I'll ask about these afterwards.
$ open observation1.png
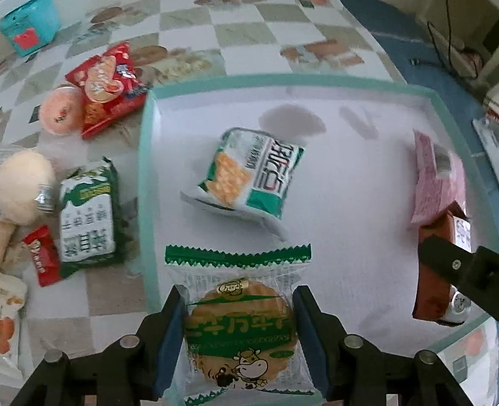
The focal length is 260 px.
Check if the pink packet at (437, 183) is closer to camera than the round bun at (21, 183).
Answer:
no
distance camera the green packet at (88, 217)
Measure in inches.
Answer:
5.8 in
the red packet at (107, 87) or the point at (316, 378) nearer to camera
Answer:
the point at (316, 378)
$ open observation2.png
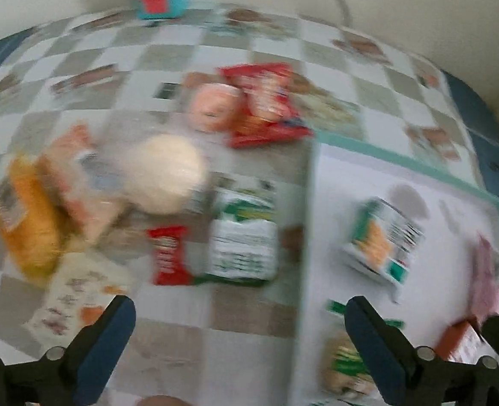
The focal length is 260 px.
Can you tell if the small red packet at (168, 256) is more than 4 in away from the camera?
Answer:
yes
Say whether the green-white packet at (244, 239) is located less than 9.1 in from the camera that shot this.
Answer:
yes
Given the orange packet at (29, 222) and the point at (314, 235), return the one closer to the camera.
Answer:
the orange packet at (29, 222)
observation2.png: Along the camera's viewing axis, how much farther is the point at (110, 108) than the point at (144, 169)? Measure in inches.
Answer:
2.8 in
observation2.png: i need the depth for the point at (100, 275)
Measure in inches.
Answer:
6.4 in
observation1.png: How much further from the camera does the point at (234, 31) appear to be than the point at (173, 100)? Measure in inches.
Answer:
2.7 in
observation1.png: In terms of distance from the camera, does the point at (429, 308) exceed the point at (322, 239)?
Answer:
no
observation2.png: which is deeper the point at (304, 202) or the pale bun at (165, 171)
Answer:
the point at (304, 202)
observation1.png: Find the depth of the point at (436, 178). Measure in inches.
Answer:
6.7 in
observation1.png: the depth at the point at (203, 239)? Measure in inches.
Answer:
6.7 in
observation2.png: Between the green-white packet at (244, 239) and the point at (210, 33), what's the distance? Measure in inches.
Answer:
11.6 in
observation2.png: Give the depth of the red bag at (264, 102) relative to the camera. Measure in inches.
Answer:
8.2 in
